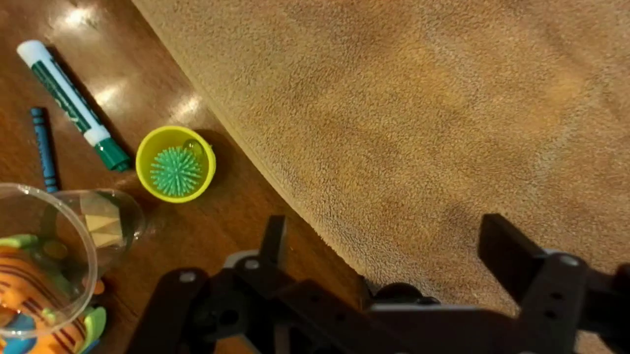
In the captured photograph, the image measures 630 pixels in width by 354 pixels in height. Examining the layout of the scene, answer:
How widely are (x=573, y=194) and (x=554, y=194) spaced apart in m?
0.015

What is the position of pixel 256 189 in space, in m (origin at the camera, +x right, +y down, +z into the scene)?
(-0.052, 0.008, 0.308)

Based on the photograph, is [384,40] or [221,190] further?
[221,190]

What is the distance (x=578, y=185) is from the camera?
0.297 metres

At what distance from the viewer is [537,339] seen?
7.4 centimetres

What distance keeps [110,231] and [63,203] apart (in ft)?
0.173

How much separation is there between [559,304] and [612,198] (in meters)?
0.279

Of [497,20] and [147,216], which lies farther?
[147,216]

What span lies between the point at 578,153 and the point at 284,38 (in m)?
0.255

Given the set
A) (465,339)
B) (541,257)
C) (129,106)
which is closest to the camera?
(465,339)

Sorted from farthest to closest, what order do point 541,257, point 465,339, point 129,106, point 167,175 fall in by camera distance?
point 129,106, point 167,175, point 541,257, point 465,339

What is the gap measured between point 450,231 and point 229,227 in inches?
7.40

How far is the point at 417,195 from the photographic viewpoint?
0.986 ft

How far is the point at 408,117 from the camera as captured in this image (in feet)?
0.960

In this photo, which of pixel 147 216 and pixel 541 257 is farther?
pixel 147 216

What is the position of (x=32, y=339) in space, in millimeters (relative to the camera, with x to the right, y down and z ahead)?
(-217, 122, 275)

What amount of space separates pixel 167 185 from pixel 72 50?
14.0cm

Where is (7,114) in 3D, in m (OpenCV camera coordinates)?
(-0.257, -0.054, 0.299)

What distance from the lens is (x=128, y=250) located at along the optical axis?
11.54 inches

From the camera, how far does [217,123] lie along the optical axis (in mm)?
302

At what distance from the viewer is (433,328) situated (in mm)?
89

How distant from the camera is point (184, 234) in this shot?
1.032ft

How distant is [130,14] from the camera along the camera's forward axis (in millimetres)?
290
